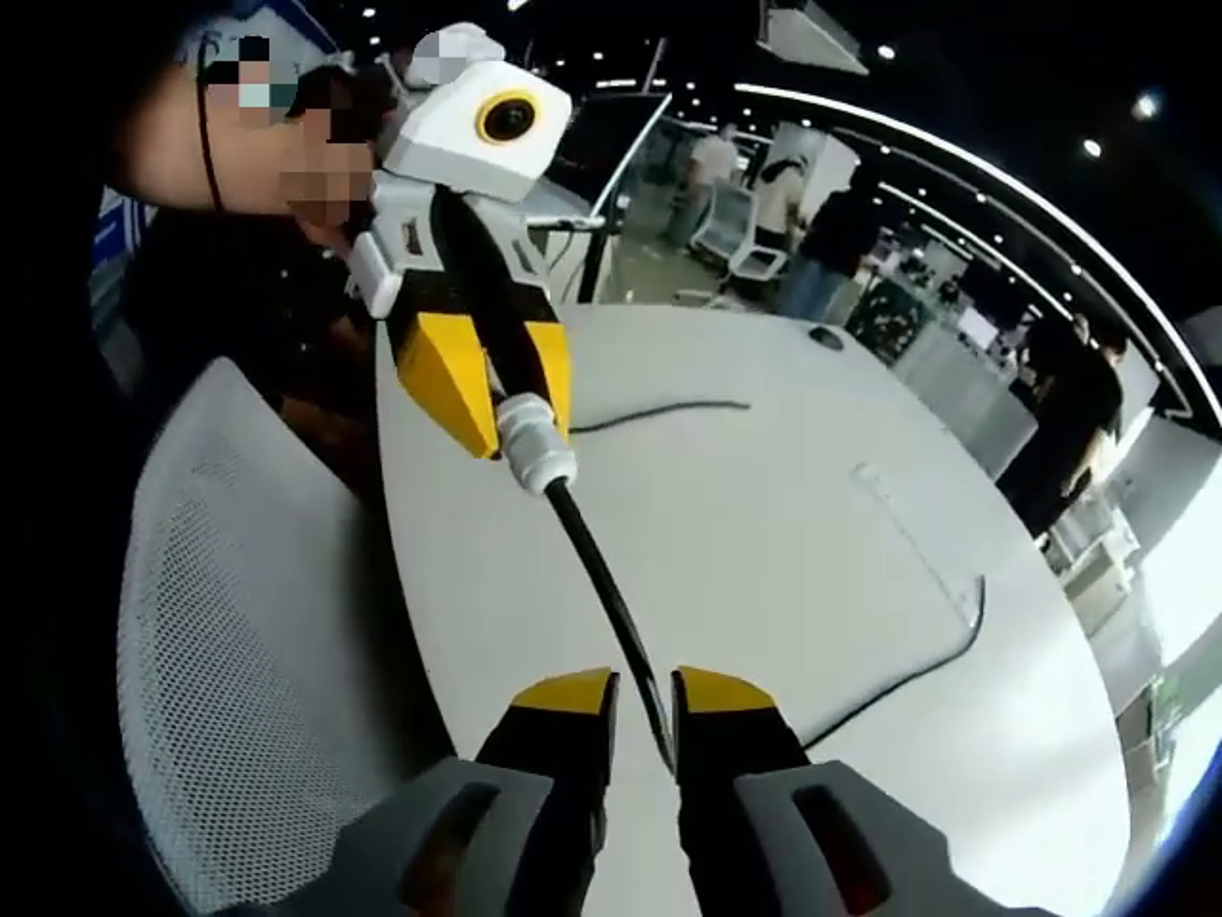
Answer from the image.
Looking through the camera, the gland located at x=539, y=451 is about 11.3 cm away.
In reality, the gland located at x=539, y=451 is 1.8 cm wide.
